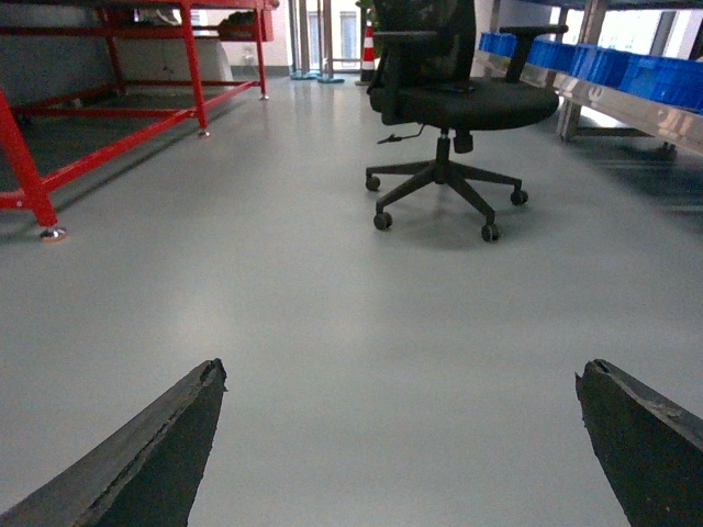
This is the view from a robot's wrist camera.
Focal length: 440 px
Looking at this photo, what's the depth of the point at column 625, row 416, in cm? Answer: ~8.2 centimeters
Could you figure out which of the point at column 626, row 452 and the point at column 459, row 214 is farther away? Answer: the point at column 459, row 214
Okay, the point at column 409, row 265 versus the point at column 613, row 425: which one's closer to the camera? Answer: the point at column 613, row 425
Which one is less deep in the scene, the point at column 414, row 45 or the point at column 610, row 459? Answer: the point at column 610, row 459
